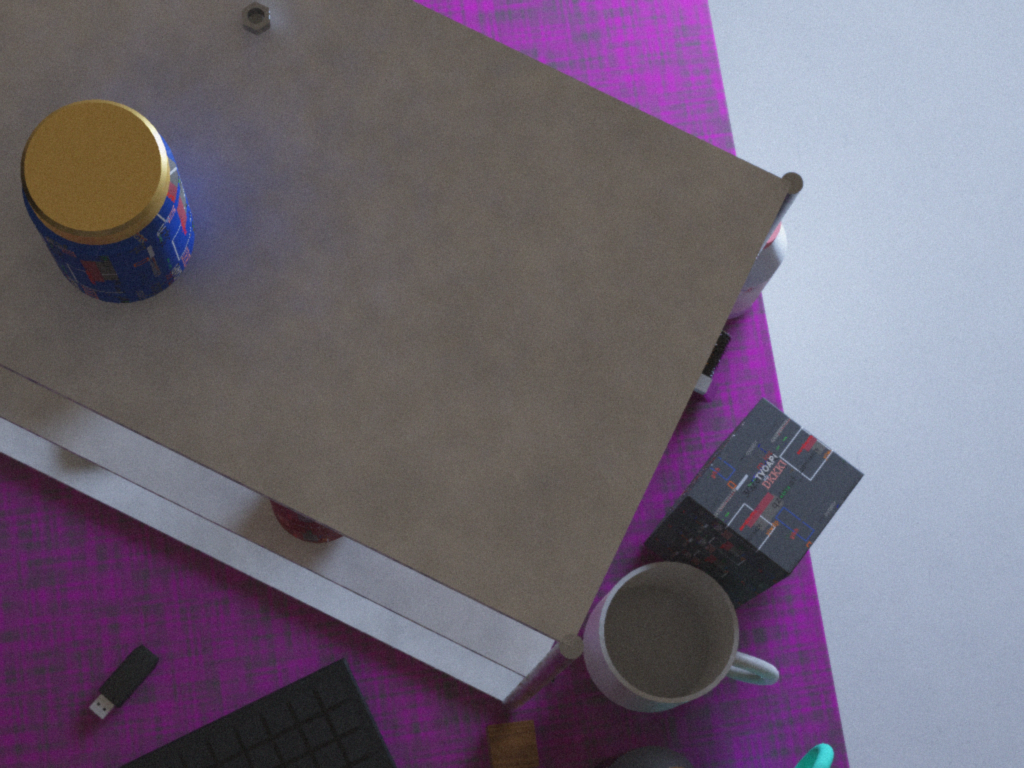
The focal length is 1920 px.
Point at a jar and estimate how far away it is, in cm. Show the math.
Position in the image: (107, 200)
Endpoints: (40, 235), (176, 167)
Apparent size = √((176 - 40)² + (235 - 167)²) = 152 px
Physical size ≈ 6.3 cm
Distance = focal length × physical size / apparent size = 1920 × 6.3 / 152 = 79.6 cm
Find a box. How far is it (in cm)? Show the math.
Position in the image: (756, 504)
Endpoints: (701, 469), (807, 550)
Apparent size = √((807 - 701)² + (550 - 469)²) = 133 px
Physical size ≈ 7.8 cm
Distance = focal length × physical size / apparent size = 1920 × 7.8 / 133 = 112.6 cm
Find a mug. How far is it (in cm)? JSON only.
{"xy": [666, 639], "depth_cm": 129.0}
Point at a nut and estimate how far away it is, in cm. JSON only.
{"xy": [256, 10], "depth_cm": 91.7}
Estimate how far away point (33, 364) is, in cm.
87.5
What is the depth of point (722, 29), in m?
2.22
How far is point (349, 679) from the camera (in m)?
1.26
